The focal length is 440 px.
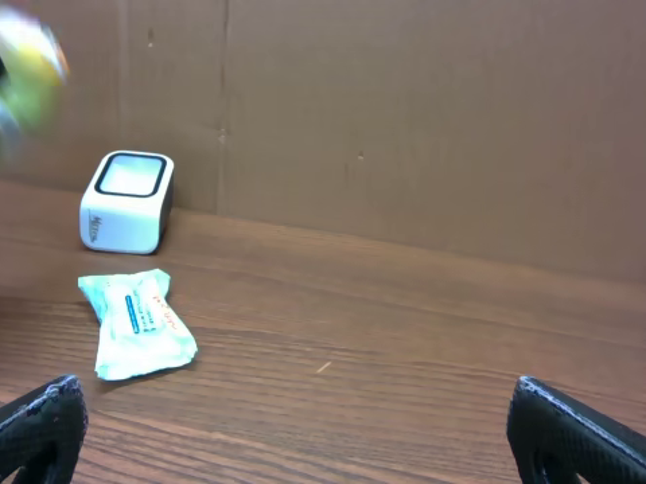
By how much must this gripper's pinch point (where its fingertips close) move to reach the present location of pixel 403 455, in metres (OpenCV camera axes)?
(0.062, 0.115, 0.215)

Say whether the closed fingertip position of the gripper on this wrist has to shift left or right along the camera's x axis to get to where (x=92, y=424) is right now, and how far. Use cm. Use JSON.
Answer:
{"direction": "left", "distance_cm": 15.1}

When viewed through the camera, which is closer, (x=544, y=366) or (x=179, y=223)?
(x=544, y=366)

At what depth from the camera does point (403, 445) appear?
317 millimetres

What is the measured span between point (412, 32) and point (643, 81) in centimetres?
28.2

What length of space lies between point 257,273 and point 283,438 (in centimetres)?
22.8

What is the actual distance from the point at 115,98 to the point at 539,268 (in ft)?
2.10

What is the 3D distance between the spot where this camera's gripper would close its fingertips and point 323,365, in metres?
0.30

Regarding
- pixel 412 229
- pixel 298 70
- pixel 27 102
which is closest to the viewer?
pixel 27 102

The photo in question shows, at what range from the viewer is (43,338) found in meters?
0.35

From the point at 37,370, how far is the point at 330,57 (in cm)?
46.2

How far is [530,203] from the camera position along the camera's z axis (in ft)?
2.01

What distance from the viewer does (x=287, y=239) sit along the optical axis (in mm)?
599

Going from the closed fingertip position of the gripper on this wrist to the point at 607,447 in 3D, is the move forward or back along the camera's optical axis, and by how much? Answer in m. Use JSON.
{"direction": "back", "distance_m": 0.026}

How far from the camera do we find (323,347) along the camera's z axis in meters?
0.40

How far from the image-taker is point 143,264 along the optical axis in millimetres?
481

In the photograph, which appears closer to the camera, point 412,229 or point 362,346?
point 362,346

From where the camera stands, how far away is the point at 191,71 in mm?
563

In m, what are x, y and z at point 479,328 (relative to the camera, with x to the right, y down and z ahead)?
(0.166, 0.092, 0.475)

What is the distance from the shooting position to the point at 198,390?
330 mm

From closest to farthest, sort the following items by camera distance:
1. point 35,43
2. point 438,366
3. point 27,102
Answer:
point 27,102, point 35,43, point 438,366

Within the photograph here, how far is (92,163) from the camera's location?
62.4 centimetres

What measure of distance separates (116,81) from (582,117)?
0.61 metres

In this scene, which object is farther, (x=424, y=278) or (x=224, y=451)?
(x=424, y=278)

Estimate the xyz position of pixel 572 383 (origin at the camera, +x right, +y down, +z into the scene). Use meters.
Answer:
(0.229, 0.131, 0.415)

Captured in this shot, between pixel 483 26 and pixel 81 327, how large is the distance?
0.54m

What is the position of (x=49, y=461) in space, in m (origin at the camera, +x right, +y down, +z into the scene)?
(-0.052, 0.042, 0.080)
